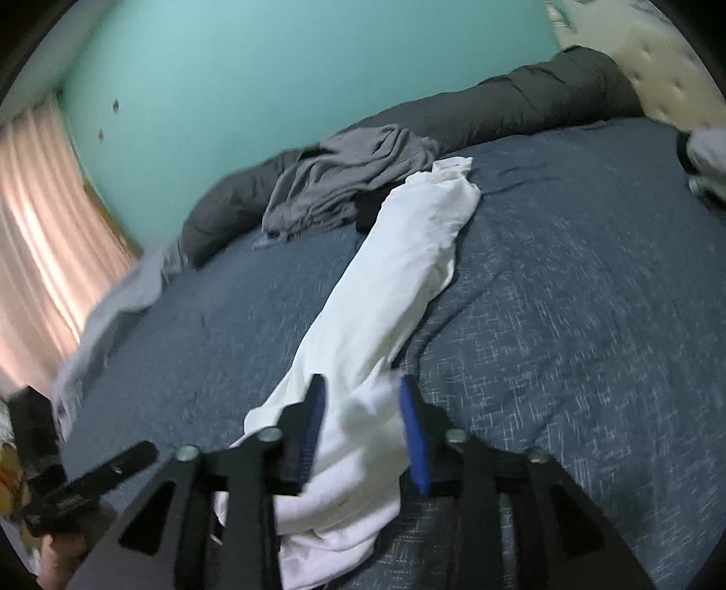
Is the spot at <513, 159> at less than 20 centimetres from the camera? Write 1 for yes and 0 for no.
0
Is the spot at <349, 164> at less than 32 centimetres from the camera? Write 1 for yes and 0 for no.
0
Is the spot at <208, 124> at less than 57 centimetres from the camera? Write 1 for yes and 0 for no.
0
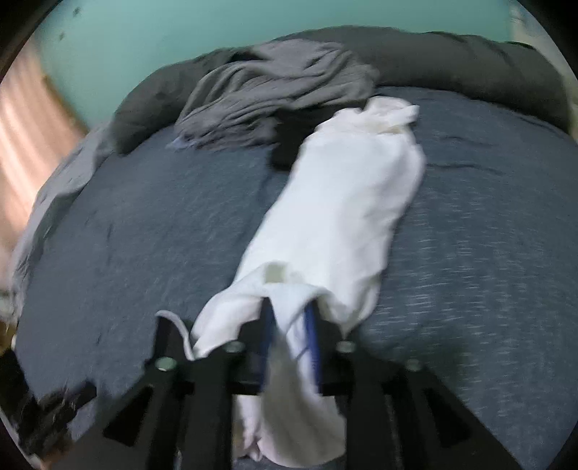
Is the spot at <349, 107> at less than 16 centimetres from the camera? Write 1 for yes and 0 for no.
0
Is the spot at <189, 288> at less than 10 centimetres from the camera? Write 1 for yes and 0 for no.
0
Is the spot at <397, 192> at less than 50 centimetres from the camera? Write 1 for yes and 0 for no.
1
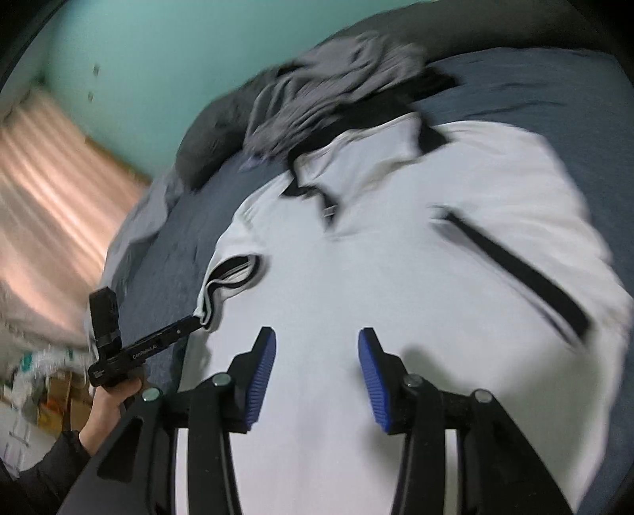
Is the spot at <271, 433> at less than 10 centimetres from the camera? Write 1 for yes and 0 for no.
0
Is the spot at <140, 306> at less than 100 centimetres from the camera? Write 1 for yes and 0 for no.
1
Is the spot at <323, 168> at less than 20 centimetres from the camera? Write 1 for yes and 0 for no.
0
